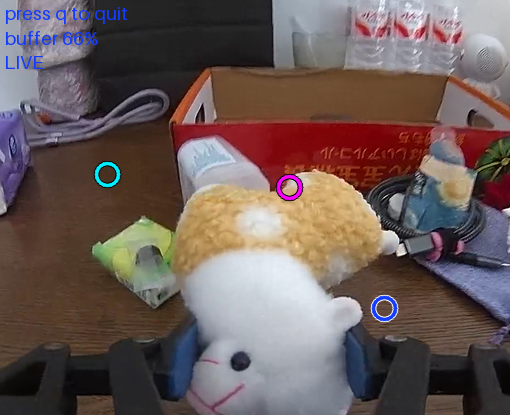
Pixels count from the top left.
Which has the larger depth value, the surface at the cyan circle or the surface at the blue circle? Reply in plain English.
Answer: Ranking the surface at the cyan circle and the surface at the blue circle by depth, the farther comes out as the surface at the cyan circle.
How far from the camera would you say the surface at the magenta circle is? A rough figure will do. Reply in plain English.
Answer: The surface at the magenta circle has a depth from the camera of 7 inches.
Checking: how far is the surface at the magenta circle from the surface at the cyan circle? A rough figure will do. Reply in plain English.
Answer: Measured in 3D, the distance from the surface at the magenta circle to the surface at the cyan circle is 11 inches.
